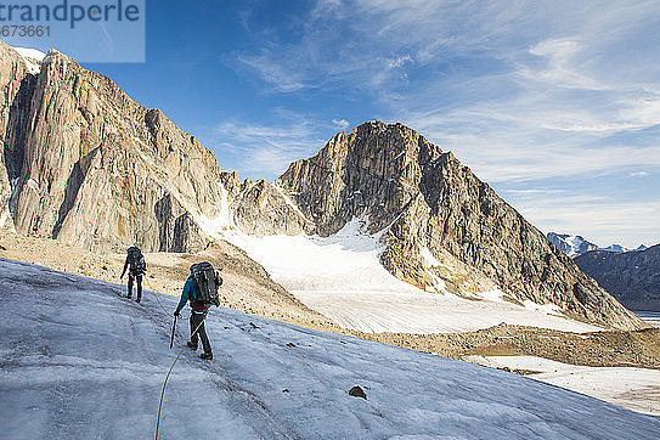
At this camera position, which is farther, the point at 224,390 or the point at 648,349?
the point at 648,349

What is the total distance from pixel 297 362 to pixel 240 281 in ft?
135

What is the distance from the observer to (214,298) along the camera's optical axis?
745cm

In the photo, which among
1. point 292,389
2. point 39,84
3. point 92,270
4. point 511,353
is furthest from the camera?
point 39,84

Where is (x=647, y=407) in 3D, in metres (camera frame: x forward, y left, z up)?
(16.27, -14.26, -8.45)

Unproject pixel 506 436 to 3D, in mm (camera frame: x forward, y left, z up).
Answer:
(6572, -3207, -3951)

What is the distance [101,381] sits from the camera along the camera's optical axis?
481 cm

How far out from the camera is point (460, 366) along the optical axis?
13.3 meters

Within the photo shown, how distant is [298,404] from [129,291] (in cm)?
835

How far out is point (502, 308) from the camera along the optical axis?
7884 centimetres

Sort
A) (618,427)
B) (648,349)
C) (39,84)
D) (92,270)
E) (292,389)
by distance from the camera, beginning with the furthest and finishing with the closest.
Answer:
(39,84) → (648,349) → (92,270) → (618,427) → (292,389)

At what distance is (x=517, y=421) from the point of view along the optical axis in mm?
7762

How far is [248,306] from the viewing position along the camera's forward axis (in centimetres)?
3036

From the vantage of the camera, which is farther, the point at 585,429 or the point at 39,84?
the point at 39,84

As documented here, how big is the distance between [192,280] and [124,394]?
9.90 feet

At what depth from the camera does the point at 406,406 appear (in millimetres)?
6794

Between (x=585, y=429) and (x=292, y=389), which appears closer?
(x=292, y=389)

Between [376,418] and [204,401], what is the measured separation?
2742 millimetres

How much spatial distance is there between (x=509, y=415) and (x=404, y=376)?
2.47 m

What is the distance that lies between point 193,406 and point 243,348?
12.4 feet

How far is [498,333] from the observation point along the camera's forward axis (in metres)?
46.3

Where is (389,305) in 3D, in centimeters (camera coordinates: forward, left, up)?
(6136, -1018, -1467)

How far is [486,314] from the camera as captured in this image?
2586 inches
